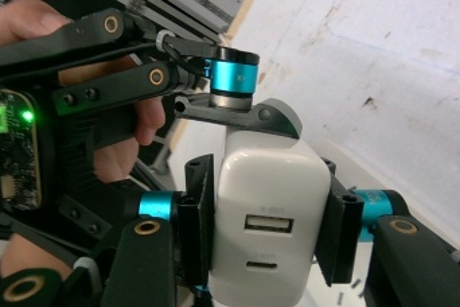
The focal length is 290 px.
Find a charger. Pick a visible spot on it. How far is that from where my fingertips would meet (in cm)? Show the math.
Where the fingertips would meet: at (250, 178), depth ≈ 11.2 cm
Charger: at (268, 182), depth ≈ 7.5 cm
Forward = object depth - fingertip depth = 7.5 - 11.2 = -3.7 cm
Right of the fingertips ≈ 0.2 cm
Down from the fingertips ≈ -0.1 cm
Straight-line distance = √(forward² + right² + down²) = √((-3.7)² + 0.2² + (-0.1)²) = 3.7 cm
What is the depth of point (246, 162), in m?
0.07
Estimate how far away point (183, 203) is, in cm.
7.6
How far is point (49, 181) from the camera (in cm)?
11.8
